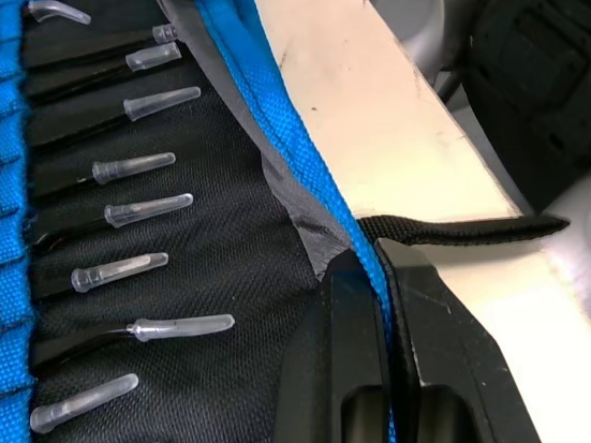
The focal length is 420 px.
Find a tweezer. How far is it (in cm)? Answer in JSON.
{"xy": [41, 90], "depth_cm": 14.7}
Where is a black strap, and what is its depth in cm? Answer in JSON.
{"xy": [409, 232], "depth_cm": 10.6}
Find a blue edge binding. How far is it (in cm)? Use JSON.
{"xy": [10, 387], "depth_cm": 10.3}
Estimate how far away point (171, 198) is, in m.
0.129
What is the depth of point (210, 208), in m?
0.127
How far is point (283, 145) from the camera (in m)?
0.108
